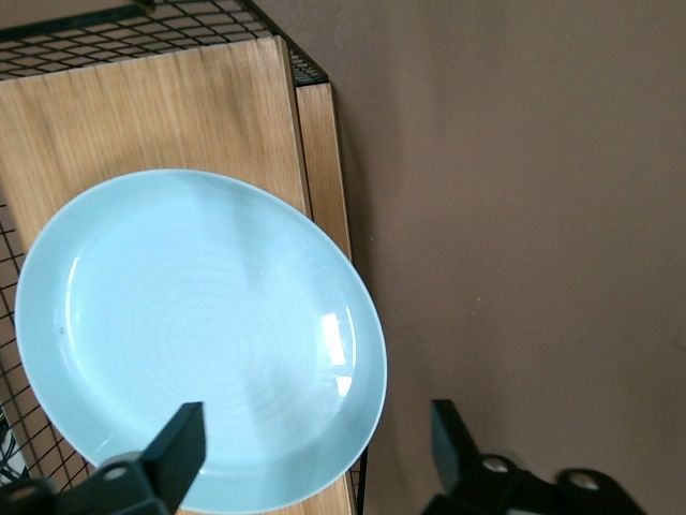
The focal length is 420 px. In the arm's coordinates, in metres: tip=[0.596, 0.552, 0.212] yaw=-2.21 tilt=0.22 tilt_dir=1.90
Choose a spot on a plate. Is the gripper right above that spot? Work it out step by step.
Plate: at (175, 287)
Spot straight below the gripper: (331, 362)
Error right in the image ≈ -0.074 m
Error up in the image ≈ 0.036 m
Image right, in the arm's axes = (cos(yaw), sin(yaw)) = (cos(-2.21), sin(-2.21)) = (-0.597, -0.803)
Image up, in the arm's axes = (-sin(yaw), cos(yaw)) = (0.803, -0.597)
Move = error right × image right + error up × image up = -0.074 × (-0.597, -0.803) + 0.036 × (0.803, -0.597) = (0.073, 0.038) m
Target = tip + move = (0.596, 0.552) + (0.073, 0.038) = (0.669, 0.590) m
Distance to move = √(0.073² + 0.038²) = 0.082 m
Lined up (within 0.02 m)? 0.082 ≥ 0.02, so no
